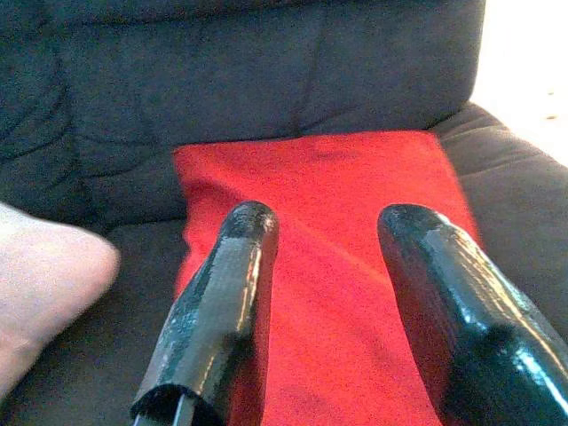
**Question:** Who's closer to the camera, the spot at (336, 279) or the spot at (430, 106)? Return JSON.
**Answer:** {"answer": "spot at (336, 279)"}

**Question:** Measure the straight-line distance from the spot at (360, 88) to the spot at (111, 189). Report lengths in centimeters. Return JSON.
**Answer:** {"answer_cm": 42.7}

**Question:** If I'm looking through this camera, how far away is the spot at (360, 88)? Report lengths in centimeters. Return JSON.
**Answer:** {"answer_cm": 53.1}

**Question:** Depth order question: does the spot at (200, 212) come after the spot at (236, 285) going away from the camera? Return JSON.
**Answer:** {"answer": true}

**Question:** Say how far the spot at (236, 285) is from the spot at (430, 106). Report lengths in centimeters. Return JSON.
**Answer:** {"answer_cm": 57.5}

